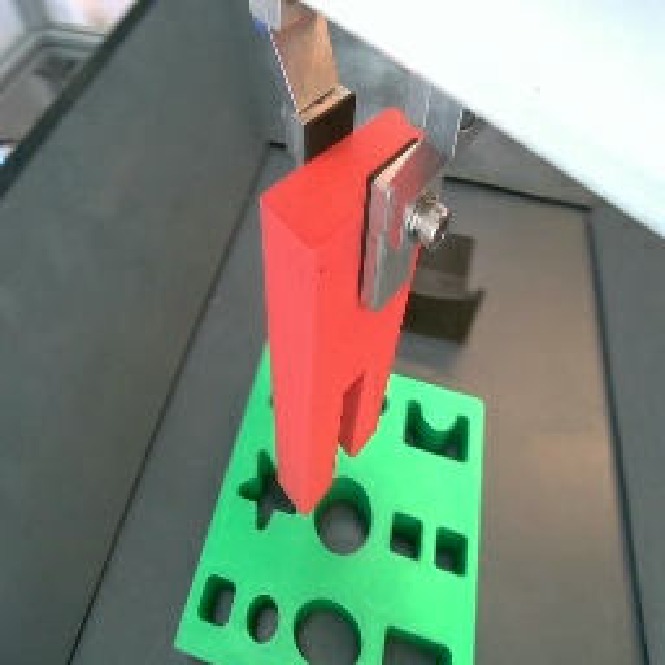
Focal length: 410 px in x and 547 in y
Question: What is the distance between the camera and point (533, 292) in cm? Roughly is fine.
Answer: 54 centimetres

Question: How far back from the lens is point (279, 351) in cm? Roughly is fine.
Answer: 16 centimetres

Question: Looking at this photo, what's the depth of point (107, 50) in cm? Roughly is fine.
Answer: 47 centimetres

